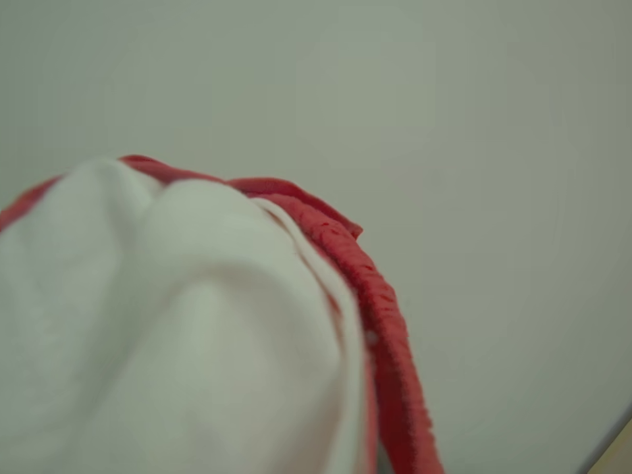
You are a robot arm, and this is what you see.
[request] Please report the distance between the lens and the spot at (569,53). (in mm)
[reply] 508 millimeters
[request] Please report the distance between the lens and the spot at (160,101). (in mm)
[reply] 394 millimeters
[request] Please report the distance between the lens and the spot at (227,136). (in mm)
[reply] 421 millimeters
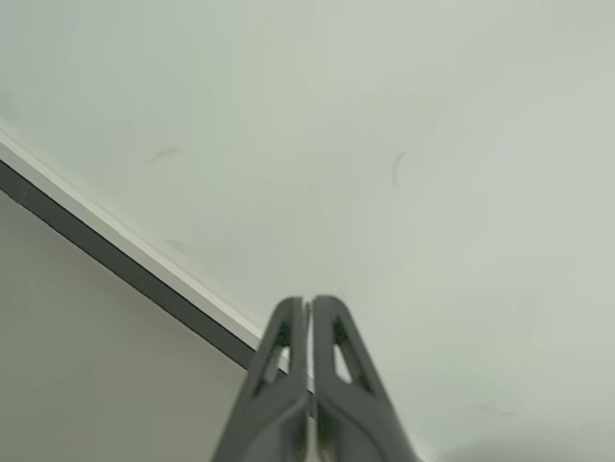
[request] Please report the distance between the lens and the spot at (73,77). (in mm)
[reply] 623 millimeters
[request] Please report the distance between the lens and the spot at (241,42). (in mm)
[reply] 576 millimeters
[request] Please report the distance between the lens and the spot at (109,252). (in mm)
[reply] 732 millimeters
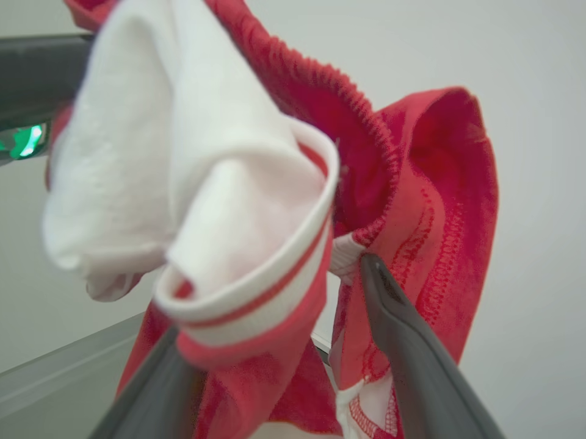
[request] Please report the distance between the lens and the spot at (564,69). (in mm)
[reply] 363 millimeters
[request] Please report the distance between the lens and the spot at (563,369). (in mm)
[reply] 422 millimeters
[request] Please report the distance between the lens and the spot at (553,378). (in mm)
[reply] 436 millimeters
